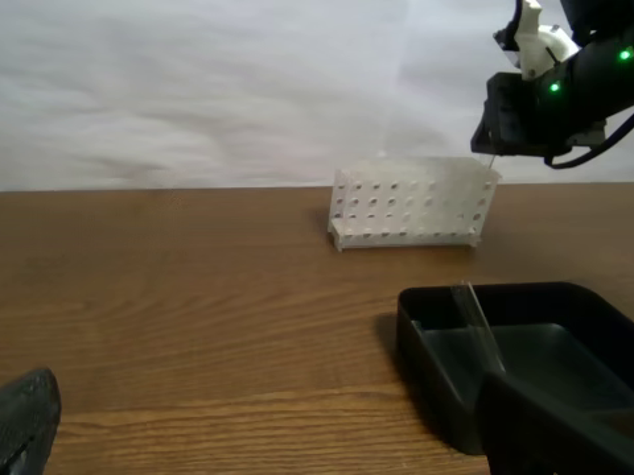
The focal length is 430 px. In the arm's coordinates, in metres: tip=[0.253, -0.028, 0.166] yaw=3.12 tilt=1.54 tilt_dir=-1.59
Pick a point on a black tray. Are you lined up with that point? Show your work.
Black tray: pixel (577, 350)
Spot straight below the gripper: below the picture
Offset right in the picture ≈ 0.266 m
Offset up in the picture ≈ 0.229 m
Picture right, in the arm's axes = (cos(yaw), sin(yaw)) = (cos(3.12), sin(3.12)) = (-1.000, 0.022)
Picture up, in the arm's axes = (-sin(yaw), cos(yaw)) = (-0.022, -1.000)
Move = offset right × picture right + offset up × picture up = 0.266 × (-1.000, 0.022) + 0.229 × (-0.022, -1.000) = (-0.271, -0.223) m
Target = tip + move = (0.253, -0.028) + (-0.271, -0.223) = (-0.018, -0.251) m
Length of the move = √((-0.271)² + (-0.223)²) = 0.351 m
Lined up (within 0.02 m)? 0.351 ≥ 0.02, so no
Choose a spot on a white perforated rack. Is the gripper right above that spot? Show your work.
White perforated rack: pixel (407, 203)
Spot straight below the gripper: below the picture
Offset right in the picture ≈ 0.142 m
Offset up in the picture ≈ 0.388 m
Picture right, in the arm's axes = (cos(yaw), sin(yaw)) = (cos(3.12), sin(3.12)) = (-1.000, 0.022)
Picture up, in the arm's axes = (-sin(yaw), cos(yaw)) = (-0.022, -1.000)
Move = offset right × picture right + offset up × picture up = 0.142 × (-1.000, 0.022) + 0.388 × (-0.022, -1.000) = (-0.151, -0.385) m
Target = tip + move = (0.253, -0.028) + (-0.151, -0.385) = (0.102, -0.413) m
Length of the move = √((-0.151)² + (-0.385)²) = 0.414 m
Lined up (within 0.02 m)? 0.414 ≥ 0.02, so no
